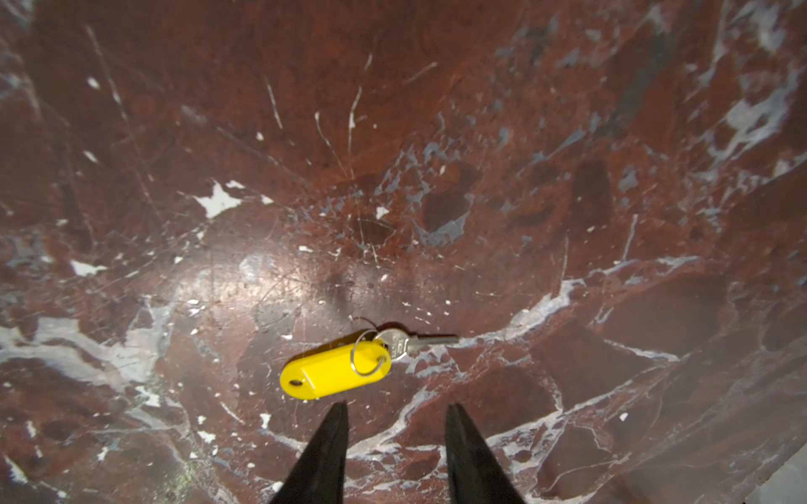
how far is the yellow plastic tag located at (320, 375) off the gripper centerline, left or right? Probably 2.9cm to the left.
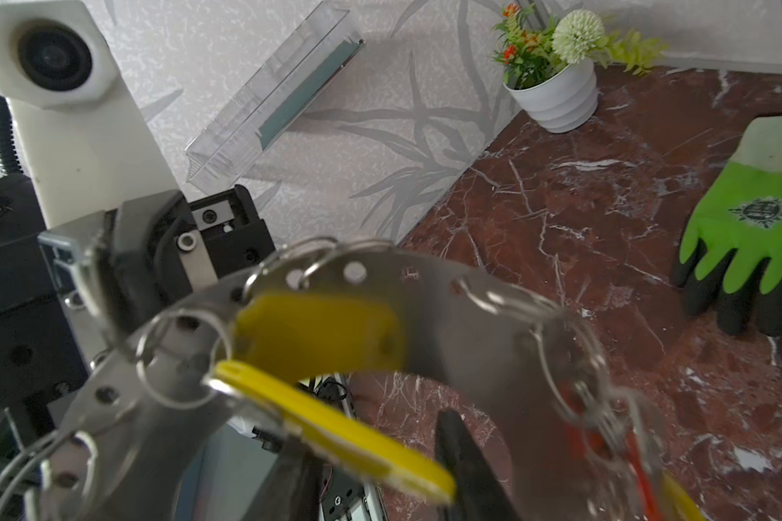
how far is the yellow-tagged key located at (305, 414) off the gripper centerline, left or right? Probably 1.2cm to the left.
